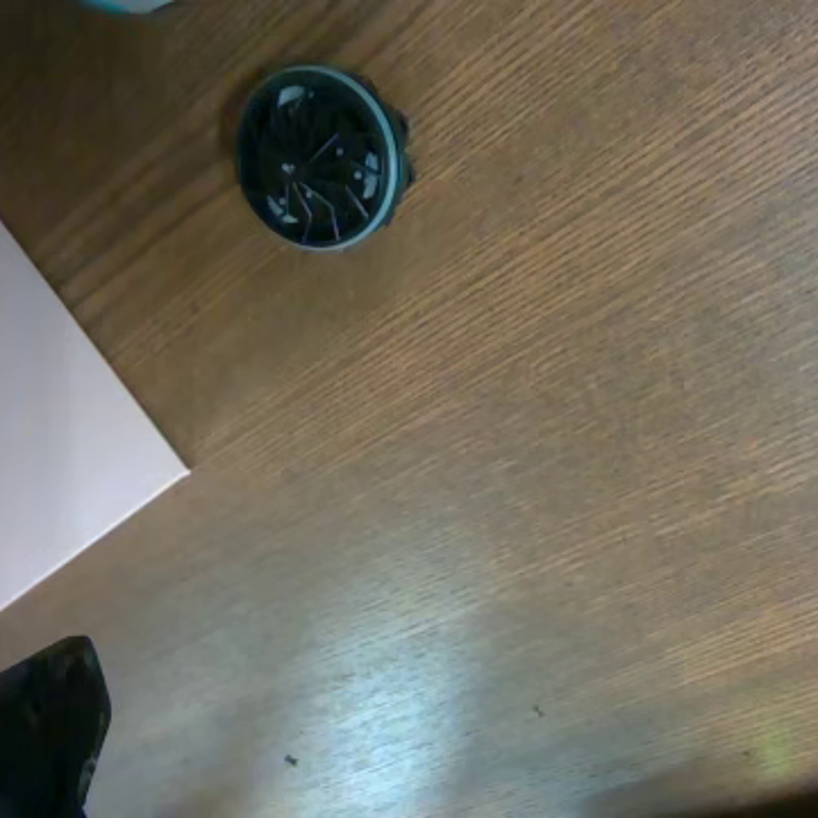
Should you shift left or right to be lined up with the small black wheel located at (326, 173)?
left
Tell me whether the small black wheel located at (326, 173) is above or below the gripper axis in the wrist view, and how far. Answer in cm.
up: 4.3 cm
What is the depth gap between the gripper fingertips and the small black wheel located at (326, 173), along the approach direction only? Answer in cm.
15.7 cm
